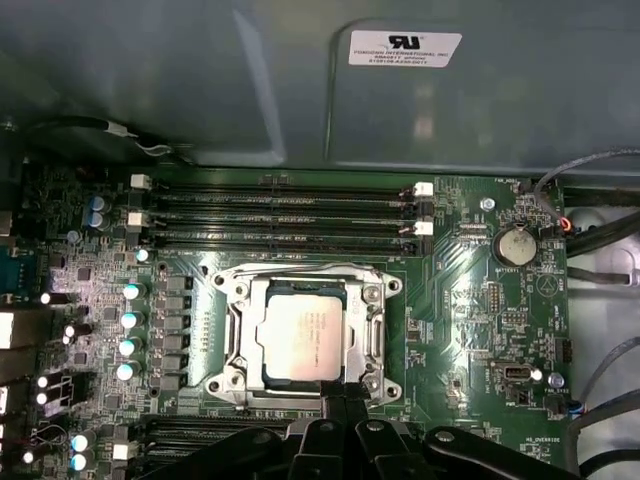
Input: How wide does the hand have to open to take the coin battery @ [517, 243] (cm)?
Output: I'd say 2 cm.
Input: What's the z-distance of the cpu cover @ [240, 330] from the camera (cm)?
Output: Roughly 21 cm.
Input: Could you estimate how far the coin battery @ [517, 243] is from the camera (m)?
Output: It's about 0.21 m away.
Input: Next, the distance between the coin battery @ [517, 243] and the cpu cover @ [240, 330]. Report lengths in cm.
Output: Looks like 15 cm.
